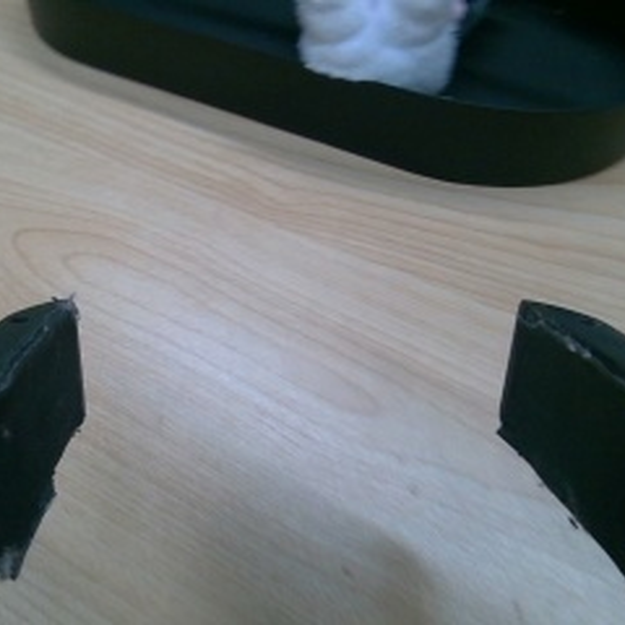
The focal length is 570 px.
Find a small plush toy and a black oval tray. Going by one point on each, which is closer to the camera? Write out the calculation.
Small plush toy: pixel (371, 40), depth ≈ 18.1 cm
Black oval tray: pixel (571, 69), depth ≈ 24.0 cm
Depths: 18.1 < 24.0
Answer: small plush toy
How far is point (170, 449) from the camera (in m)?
0.14
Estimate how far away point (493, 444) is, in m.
0.14
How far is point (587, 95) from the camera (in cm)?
22.7
